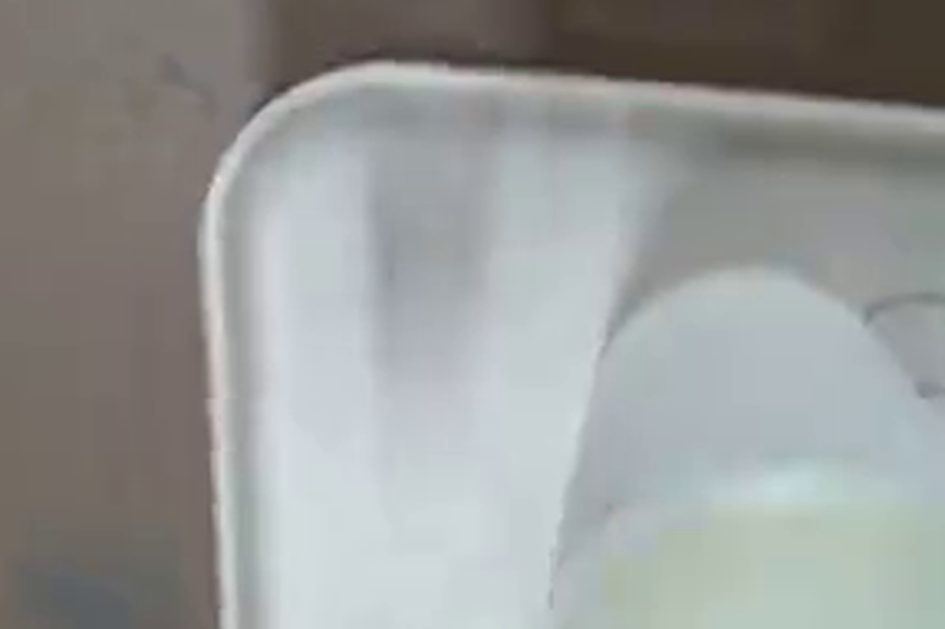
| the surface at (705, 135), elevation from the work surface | 0 cm |
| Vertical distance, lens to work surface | 22 cm |
